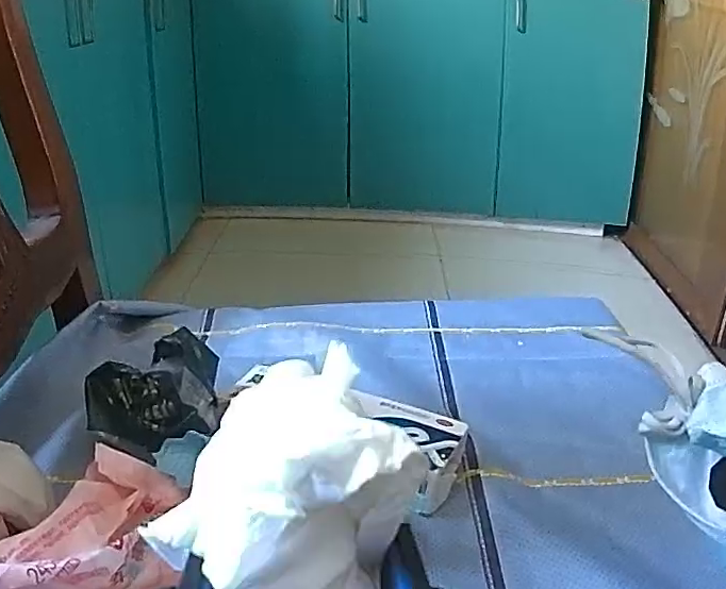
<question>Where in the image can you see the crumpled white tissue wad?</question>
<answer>(315, 549)</answer>
